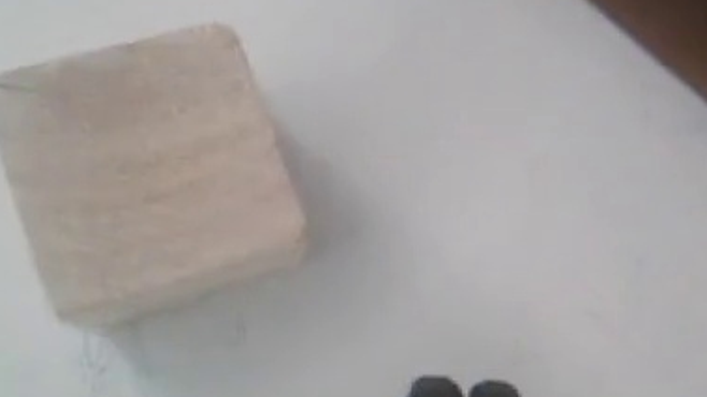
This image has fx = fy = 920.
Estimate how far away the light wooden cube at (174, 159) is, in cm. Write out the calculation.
True size ~ 6.0 cm
Edge pixels: (19, 212), (272, 127)
Apparent size = sqrt((272 - 19)**2 + (212 - 127)**2) = 267 px
Distance from the camera = focal length * true size / apparent size = 920 * 6.0 / 267 = 20.7 cm
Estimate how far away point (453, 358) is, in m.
0.29
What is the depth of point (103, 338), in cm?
26.5
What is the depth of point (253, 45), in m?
0.29
